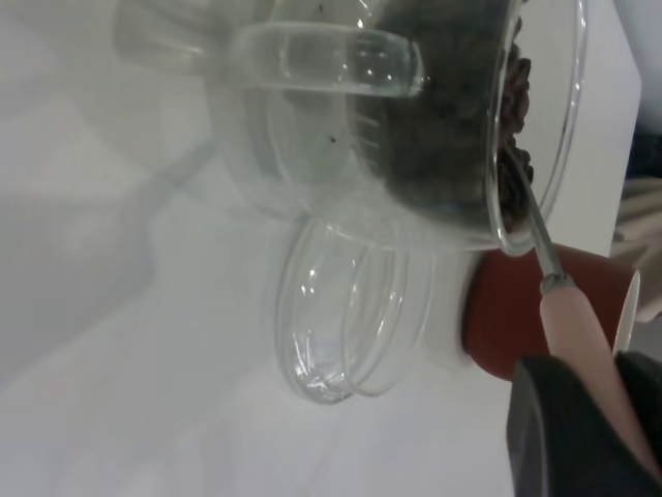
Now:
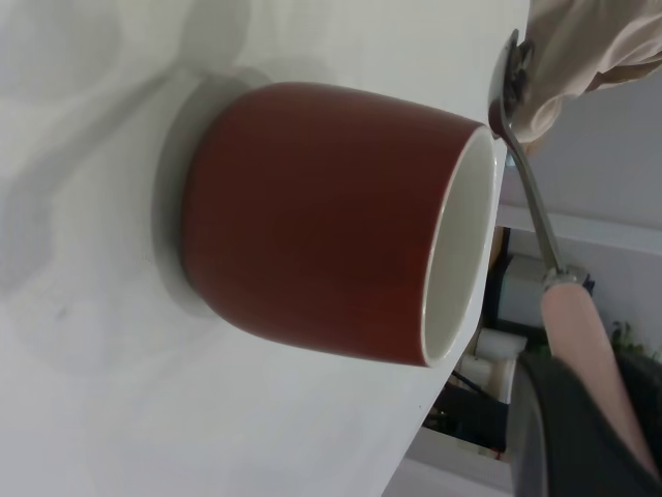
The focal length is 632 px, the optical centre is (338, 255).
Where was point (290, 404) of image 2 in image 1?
[468, 464]
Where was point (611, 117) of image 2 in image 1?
out of view
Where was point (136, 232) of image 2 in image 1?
[452, 302]
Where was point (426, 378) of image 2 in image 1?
out of view
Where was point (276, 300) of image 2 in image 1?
[525, 347]
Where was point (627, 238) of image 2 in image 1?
out of view
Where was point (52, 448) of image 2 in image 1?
[408, 401]
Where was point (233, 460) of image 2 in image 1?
[443, 481]
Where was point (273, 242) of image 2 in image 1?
[528, 314]
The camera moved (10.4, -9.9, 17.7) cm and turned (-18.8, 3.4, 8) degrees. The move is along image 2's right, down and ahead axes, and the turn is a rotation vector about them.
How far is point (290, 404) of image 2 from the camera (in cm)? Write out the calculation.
In image 1: (468, 464)
Lens distortion: small
Without the rotation = (468, 464) rotated by (18.8, -3.4, -8) degrees = (436, 233)
Parallax in y = 233 - 404 = -171 px
Pixels from centre = 233 - 255 = -22 px
Depth = (focal length * move down - pixels from centre * move ahead) / parallax = (632 * (-9.9) - (-22) * 17.7) / (-171) = (-6256.8 - (-389.4)) / (-171) = -5867.4 / (-171) = 34.3 cm
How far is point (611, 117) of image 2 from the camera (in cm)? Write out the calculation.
In image 1: out of view, so can't triangulate
Depth ≈ 137.8 cm
